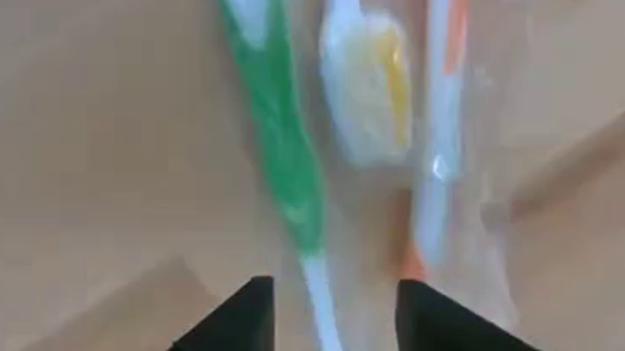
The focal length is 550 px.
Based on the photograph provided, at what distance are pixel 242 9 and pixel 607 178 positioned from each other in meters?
0.117

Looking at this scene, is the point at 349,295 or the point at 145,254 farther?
the point at 349,295

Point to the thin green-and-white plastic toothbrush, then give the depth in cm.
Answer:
[286,138], 12.8 cm

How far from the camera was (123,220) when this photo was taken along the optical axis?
0.123 metres

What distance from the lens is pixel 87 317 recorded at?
128 mm

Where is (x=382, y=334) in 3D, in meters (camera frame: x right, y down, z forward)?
(0.020, 0.046, 0.159)

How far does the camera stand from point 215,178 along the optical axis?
4.97 inches

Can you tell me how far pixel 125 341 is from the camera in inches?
5.26

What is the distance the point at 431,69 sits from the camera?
13.4 centimetres

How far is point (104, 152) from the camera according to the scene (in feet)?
0.382

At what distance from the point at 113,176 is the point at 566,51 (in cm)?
11.5

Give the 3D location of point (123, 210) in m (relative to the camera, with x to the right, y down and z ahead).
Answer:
(-0.043, 0.008, 0.122)

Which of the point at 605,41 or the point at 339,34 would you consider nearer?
the point at 339,34

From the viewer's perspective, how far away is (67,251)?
121 mm

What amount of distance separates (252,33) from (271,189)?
3.6cm

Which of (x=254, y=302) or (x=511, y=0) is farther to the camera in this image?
(x=511, y=0)

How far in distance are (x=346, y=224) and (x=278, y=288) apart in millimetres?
24

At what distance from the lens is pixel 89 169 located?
4.59 inches
